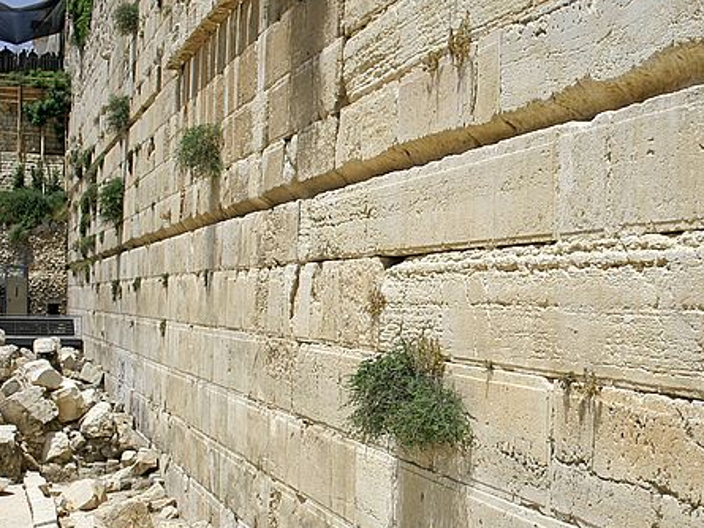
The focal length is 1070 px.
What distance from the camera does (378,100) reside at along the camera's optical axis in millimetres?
5753

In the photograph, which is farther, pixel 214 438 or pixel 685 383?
pixel 214 438

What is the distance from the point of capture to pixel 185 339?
10708 mm

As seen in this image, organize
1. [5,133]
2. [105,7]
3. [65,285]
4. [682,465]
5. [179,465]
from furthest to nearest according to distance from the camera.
[5,133] → [65,285] → [105,7] → [179,465] → [682,465]

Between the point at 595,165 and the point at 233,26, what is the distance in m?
5.67

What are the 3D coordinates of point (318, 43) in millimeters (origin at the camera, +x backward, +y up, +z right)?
(-6707, 1329, -189)

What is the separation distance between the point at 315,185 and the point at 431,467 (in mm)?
2488

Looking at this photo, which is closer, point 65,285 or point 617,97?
point 617,97

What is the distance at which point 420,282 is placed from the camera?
517 cm

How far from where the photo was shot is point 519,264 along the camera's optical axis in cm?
426

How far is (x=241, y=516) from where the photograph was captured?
8.13m

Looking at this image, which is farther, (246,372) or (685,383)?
(246,372)

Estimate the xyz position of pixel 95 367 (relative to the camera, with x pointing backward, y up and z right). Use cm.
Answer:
(-1713, -163, -394)

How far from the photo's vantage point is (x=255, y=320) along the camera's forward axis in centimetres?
807

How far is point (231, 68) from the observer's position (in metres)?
8.99

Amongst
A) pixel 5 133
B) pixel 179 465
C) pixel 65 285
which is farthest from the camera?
pixel 5 133

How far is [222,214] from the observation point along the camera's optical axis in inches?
367

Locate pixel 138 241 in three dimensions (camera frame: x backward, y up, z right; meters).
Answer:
(-14.02, 0.27, -2.66)

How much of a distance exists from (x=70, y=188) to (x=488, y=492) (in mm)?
20032

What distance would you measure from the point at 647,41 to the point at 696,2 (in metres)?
0.25

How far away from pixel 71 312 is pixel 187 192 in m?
13.1

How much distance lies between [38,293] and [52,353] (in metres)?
17.2

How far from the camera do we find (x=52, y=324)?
2273cm
